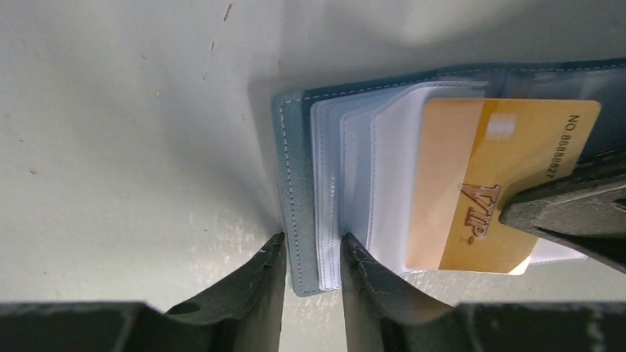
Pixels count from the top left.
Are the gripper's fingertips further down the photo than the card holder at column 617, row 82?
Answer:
Yes.
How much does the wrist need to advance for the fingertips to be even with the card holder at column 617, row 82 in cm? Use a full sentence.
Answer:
The approach-axis offset between the TCP and the card holder at column 617, row 82 is 3.9 centimetres.
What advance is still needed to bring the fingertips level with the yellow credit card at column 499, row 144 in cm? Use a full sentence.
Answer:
For the fingertips to be even with the yellow credit card at column 499, row 144, the arm must advance 1.7 centimetres.
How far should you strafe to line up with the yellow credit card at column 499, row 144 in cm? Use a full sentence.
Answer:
Measured sideways from the fingers, the position of the yellow credit card at column 499, row 144 is 7.0 centimetres right.
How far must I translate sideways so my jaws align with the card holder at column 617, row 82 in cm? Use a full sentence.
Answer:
The lateral shift required before the jaws line up with the card holder at column 617, row 82 is 11.9 centimetres right.
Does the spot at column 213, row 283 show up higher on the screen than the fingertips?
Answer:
No.
